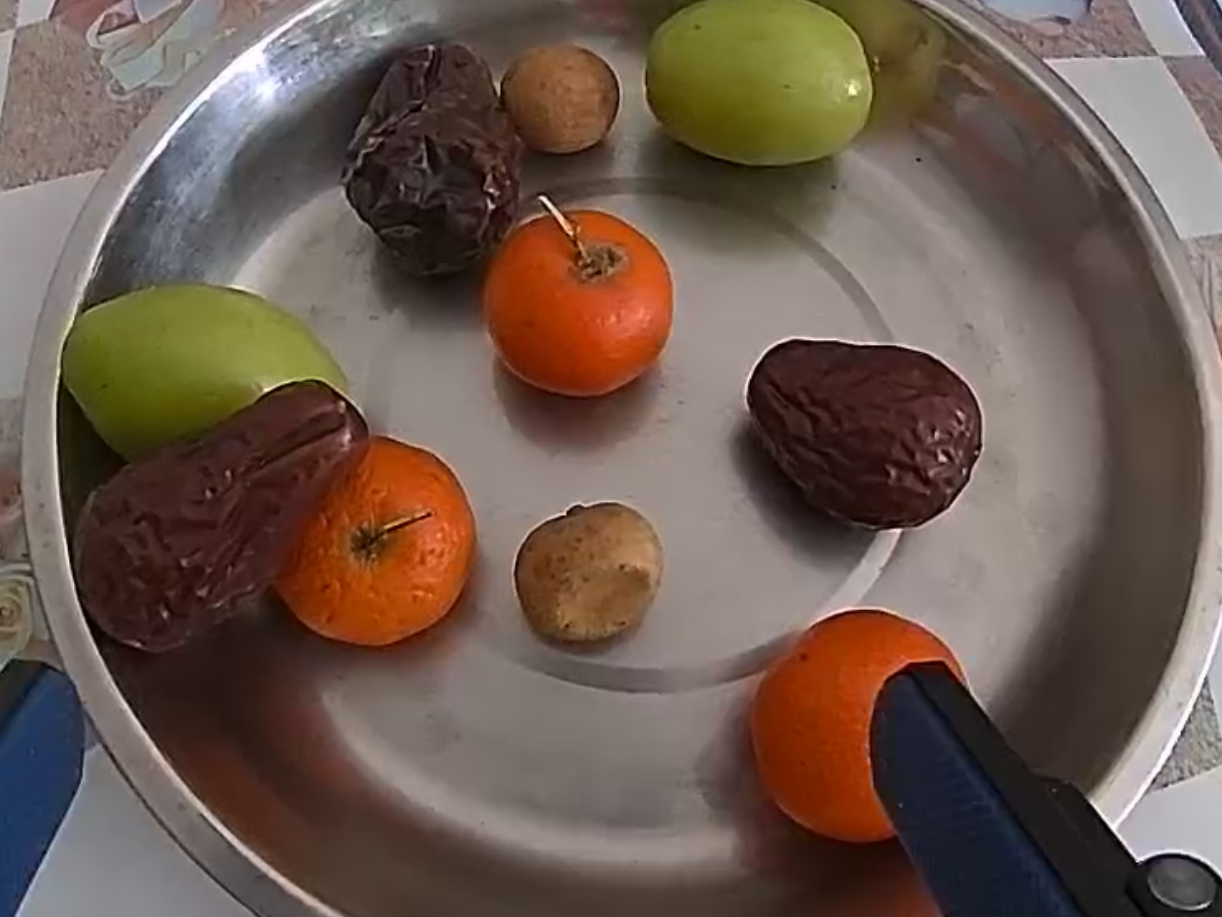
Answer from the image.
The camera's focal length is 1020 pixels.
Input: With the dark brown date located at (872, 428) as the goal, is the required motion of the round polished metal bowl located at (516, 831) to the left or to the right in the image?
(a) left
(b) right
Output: b
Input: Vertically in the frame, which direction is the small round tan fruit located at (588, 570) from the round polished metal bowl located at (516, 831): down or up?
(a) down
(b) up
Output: b
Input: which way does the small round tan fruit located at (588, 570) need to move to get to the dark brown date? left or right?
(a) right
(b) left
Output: a
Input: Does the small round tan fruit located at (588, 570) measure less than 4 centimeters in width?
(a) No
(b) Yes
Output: b
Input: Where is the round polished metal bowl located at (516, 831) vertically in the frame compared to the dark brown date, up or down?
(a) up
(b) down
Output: b
